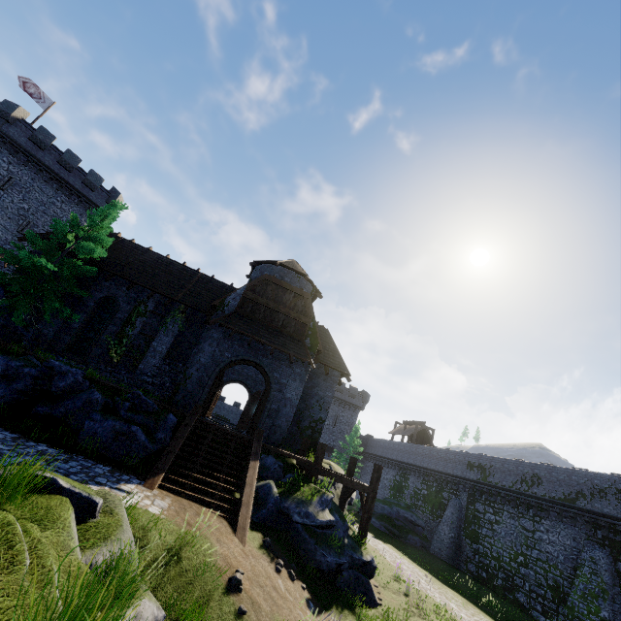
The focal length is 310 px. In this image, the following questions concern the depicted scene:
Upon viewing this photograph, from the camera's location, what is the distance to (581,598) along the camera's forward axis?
1903 centimetres

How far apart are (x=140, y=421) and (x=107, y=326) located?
9.92 m

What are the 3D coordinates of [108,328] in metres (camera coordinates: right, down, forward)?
(-12.25, 1.09, 18.80)

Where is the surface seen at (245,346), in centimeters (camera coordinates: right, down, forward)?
(-372, 207, 1766)

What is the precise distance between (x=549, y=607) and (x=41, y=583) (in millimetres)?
32277

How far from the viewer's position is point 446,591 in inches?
749

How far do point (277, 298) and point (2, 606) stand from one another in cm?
1685

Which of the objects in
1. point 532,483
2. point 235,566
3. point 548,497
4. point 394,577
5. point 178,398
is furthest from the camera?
point 532,483

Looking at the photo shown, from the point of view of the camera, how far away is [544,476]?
25047 millimetres

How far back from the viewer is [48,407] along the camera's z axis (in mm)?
10773

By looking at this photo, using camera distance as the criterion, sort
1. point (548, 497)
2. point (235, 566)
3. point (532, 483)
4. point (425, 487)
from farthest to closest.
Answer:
1. point (425, 487)
2. point (532, 483)
3. point (548, 497)
4. point (235, 566)

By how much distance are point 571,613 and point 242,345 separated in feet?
84.6

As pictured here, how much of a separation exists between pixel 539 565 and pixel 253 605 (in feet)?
90.1

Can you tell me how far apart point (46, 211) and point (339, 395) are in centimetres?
4611

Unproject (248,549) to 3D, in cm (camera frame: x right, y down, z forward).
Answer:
(-174, 675, 876)

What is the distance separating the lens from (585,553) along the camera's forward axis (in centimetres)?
2041

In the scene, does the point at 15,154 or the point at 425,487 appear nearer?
the point at 15,154

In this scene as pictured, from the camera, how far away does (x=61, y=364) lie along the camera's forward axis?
38.0 ft

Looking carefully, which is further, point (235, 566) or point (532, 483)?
point (532, 483)

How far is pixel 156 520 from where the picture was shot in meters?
7.37

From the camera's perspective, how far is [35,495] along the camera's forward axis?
5188mm

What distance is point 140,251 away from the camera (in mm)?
21875

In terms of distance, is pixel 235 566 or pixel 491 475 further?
pixel 491 475
